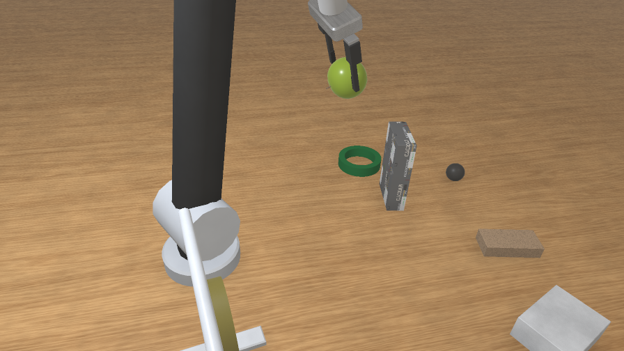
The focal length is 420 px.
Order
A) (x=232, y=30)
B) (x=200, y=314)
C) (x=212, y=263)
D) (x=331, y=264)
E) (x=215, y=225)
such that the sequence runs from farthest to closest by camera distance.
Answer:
(x=331, y=264) → (x=212, y=263) → (x=215, y=225) → (x=232, y=30) → (x=200, y=314)

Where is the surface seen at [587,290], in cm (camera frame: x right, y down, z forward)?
(48.5, 20.3, 73.8)

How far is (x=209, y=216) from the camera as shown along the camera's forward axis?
25.92 inches

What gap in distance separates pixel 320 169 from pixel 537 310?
0.546m

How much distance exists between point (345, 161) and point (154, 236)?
457 millimetres

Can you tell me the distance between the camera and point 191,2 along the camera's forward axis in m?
0.518

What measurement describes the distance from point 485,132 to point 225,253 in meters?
0.838

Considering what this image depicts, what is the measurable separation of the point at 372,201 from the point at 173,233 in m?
0.438

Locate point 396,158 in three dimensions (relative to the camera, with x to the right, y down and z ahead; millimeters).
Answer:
(166, -34, 824)

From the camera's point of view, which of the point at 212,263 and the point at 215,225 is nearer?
the point at 215,225

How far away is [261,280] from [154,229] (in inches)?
10.07

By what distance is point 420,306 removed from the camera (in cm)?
70.1

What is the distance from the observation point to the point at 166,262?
0.719 metres

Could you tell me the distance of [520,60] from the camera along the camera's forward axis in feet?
5.586

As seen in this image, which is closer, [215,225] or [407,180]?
[215,225]

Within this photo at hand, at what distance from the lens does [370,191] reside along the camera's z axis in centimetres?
95.8

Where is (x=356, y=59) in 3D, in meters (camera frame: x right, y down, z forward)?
(0.074, -0.194, 0.701)

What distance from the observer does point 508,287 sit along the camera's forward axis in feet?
2.423

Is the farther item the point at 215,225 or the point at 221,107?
the point at 215,225

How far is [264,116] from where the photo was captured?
124.1cm

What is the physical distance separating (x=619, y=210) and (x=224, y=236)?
0.855 metres

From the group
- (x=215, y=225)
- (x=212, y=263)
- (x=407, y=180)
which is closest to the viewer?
(x=215, y=225)

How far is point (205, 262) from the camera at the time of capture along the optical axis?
2.360 ft
